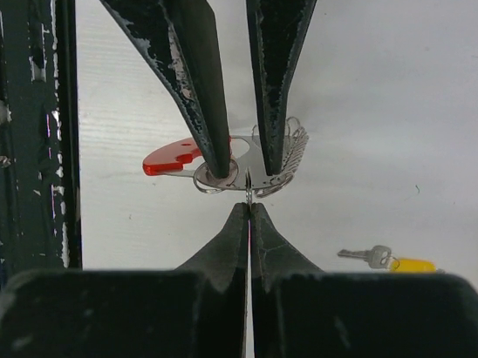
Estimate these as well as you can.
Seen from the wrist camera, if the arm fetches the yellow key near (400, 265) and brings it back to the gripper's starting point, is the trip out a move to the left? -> no
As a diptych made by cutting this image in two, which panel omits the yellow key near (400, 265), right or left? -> left
